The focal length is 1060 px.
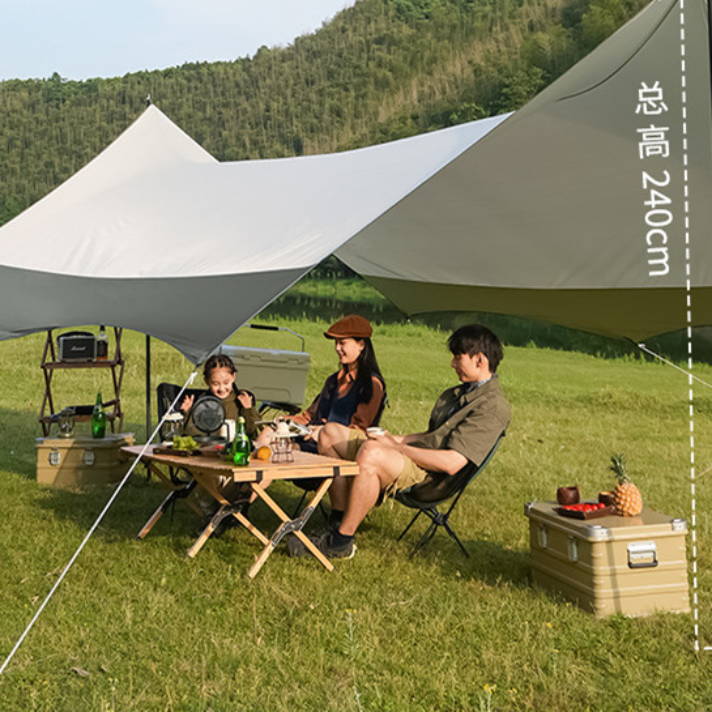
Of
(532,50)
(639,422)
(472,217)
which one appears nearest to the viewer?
(472,217)

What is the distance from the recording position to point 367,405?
4926 mm

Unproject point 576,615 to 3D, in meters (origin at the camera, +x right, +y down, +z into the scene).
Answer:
(0.76, 0.89, 3.63)

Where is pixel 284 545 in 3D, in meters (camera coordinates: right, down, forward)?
(-0.30, 0.81, 4.58)

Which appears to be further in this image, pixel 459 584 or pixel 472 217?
pixel 472 217

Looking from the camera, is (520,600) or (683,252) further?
(683,252)

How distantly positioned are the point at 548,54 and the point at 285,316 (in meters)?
19.7

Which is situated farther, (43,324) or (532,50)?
(532,50)

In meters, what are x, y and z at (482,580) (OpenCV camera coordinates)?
(0.49, 0.86, 4.08)

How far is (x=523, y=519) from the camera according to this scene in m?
5.11

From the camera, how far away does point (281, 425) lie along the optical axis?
4.33 meters

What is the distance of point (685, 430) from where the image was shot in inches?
337

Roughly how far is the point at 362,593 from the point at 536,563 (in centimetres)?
69

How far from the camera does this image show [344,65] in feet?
173

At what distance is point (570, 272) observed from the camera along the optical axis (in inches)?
211

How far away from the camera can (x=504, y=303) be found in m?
6.03

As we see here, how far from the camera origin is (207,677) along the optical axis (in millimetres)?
3203

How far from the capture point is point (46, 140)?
4300 centimetres

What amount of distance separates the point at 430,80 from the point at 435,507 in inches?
1761

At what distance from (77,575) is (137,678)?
1.11 metres

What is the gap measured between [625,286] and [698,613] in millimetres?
2152

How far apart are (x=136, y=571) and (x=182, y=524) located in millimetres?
797

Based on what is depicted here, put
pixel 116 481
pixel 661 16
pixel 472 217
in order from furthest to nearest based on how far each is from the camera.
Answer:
pixel 116 481 → pixel 472 217 → pixel 661 16
